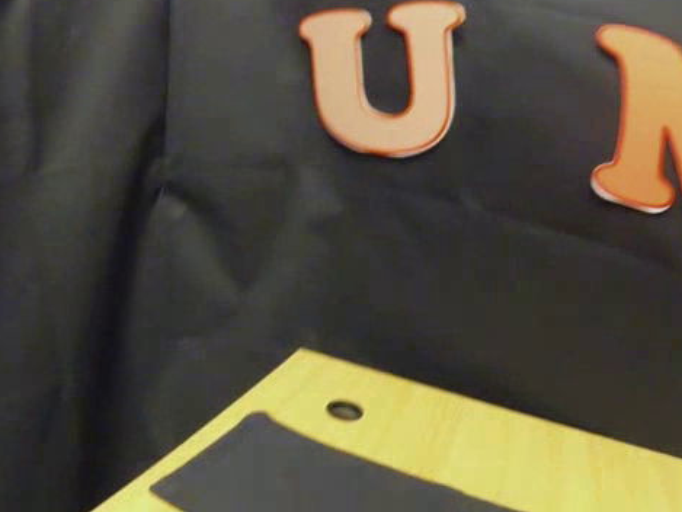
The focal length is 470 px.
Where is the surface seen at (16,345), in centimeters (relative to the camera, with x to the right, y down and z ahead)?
(-54.2, 15.1, 63.3)

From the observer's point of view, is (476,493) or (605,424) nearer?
(476,493)

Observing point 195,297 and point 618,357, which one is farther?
point 195,297

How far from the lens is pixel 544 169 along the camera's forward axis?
615mm

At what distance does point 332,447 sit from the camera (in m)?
0.528

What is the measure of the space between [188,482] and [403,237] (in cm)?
51.6

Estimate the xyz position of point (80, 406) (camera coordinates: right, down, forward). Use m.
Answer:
(-0.498, 0.319, 0.748)

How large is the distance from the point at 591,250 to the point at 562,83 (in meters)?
0.265

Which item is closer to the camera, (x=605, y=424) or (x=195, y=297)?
(x=605, y=424)

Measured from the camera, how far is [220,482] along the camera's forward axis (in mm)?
432

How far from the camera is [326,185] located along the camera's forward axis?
2.557ft

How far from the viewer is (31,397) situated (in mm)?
662

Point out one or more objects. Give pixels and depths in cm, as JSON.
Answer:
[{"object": "wooden desk", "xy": [579, 477], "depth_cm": 50.8}]

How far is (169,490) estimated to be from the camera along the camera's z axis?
0.403 m

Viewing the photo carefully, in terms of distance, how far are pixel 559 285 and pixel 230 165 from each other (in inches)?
23.63

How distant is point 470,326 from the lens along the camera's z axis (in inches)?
28.57

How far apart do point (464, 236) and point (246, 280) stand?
0.422 metres

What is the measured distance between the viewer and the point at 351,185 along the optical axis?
2.501 ft
